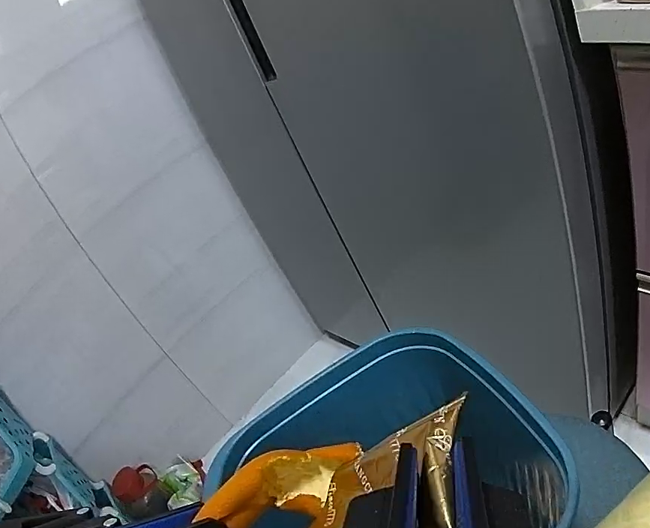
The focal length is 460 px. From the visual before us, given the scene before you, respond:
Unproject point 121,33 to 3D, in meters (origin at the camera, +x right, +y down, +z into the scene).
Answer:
(-0.536, -0.586, 0.973)

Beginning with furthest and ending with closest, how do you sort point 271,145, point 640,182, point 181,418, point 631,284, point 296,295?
1. point 296,295
2. point 181,418
3. point 271,145
4. point 631,284
5. point 640,182

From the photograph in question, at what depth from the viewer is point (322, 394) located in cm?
31.7

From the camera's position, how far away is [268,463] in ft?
0.56

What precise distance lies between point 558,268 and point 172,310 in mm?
980

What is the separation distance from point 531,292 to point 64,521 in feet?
2.05

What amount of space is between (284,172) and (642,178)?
68.4 centimetres

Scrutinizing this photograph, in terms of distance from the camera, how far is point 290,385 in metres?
1.40

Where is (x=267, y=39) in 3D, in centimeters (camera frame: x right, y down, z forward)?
(-11.4, -37.9, 71.1)

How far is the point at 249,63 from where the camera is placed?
0.79 metres

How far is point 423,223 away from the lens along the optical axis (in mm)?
720

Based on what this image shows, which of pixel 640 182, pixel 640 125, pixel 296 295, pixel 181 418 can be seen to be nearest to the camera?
pixel 640 125

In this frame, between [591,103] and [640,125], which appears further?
[591,103]

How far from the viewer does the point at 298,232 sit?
1.09 metres

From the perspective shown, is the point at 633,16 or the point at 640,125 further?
the point at 640,125

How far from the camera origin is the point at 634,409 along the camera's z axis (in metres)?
0.72

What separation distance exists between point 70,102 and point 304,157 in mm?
630

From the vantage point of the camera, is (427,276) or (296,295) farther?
(296,295)

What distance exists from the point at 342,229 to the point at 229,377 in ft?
2.15

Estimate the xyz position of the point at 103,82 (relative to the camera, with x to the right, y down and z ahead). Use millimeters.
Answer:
(-562, -457, 984)

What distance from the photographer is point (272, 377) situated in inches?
55.72

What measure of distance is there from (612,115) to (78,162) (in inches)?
42.85

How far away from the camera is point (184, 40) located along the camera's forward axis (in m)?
0.92
